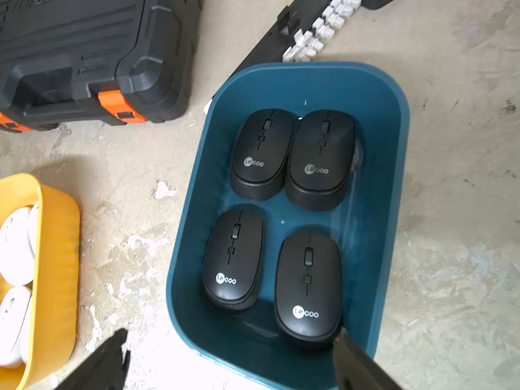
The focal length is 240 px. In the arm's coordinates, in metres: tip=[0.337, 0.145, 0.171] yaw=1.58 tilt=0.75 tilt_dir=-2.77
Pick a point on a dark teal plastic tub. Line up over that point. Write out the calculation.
Dark teal plastic tub: pixel (239, 341)
Going straight down, the gripper lands at: (272, 306)
Offset right in the image: about -0.031 m
Offset up in the image: about -0.030 m
Image right, in the arm's axes = (cos(yaw), sin(yaw)) = (cos(1.58), sin(1.58)) = (-0.009, 1.000)
Image up, in the arm's axes = (-sin(yaw), cos(yaw)) = (-1.000, -0.009)
Move = offset right * image right + offset up * image up = -0.031 * (-0.009, 1.000) + (-0.030) * (-1.000, -0.009) = (0.030, -0.031) m
Goal = tip + move = (0.337, 0.145) + (0.030, -0.031) = (0.367, 0.114) m
Distance to move = sqrt(0.030^2 + (-0.031)^2) = 0.043 m
Lined up to begin with (within 0.02 m)? 0.043 >= 0.02, so no
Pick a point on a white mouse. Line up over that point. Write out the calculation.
White mouse: pixel (14, 251)
Going straight down, the gripper lands at: (272, 306)
Offset right in the image: about -0.350 m
Offset up in the image: about 0.054 m
Image right, in the arm's axes = (cos(yaw), sin(yaw)) = (cos(1.58), sin(1.58)) = (-0.009, 1.000)
Image up, in the arm's axes = (-sin(yaw), cos(yaw)) = (-1.000, -0.009)
Move = offset right * image right + offset up * image up = -0.350 * (-0.009, 1.000) + 0.054 * (-1.000, -0.009) = (-0.051, -0.350) m
Goal = tip + move = (0.337, 0.145) + (-0.051, -0.350) = (0.286, -0.205) m
Distance to move = sqrt((-0.051)^2 + (-0.350)^2) = 0.354 m
Lined up to begin with (within 0.02 m)? 0.354 >= 0.02, so no
